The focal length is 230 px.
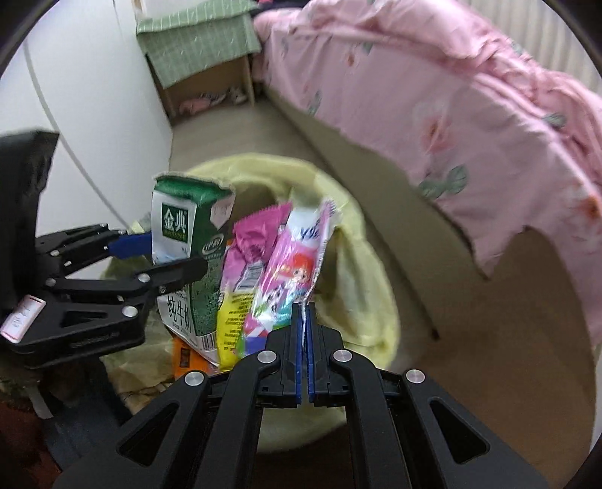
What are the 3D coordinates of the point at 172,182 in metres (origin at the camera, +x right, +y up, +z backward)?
(-0.089, 0.049, -0.139)

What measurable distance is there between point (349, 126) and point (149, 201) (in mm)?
702

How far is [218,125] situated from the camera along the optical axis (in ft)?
3.856

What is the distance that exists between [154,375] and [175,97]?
1772 mm

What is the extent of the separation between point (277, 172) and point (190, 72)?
1360 mm

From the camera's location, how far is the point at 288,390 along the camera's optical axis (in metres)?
0.066

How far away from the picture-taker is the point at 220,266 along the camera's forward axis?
165 mm

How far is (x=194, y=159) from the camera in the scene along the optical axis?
1021mm

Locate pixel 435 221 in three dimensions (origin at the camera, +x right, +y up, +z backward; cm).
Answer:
(27.7, 6.5, -42.0)

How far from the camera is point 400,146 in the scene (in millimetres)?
433

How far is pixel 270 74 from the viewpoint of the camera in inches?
38.99

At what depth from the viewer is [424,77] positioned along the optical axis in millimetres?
279

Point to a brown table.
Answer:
[507, 320]

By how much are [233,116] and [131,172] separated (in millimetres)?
880

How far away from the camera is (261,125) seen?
1.109m

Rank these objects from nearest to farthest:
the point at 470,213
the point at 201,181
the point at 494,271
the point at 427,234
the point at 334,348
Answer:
the point at 334,348 → the point at 201,181 → the point at 494,271 → the point at 470,213 → the point at 427,234

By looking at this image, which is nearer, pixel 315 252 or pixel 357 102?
pixel 315 252

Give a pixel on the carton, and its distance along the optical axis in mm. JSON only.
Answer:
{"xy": [184, 241], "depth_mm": 141}

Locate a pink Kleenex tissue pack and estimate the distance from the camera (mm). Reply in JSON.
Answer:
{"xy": [290, 271], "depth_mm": 139}

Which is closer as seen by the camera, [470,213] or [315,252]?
[315,252]
